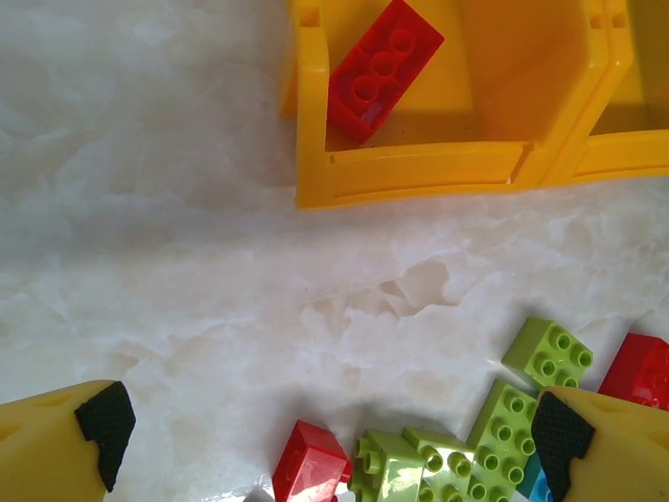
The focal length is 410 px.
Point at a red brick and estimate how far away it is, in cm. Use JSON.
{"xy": [384, 68], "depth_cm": 19.8}
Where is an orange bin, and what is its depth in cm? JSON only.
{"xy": [407, 177], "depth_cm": 18.2}
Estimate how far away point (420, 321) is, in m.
0.22
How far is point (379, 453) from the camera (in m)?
0.19
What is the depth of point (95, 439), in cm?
8.2
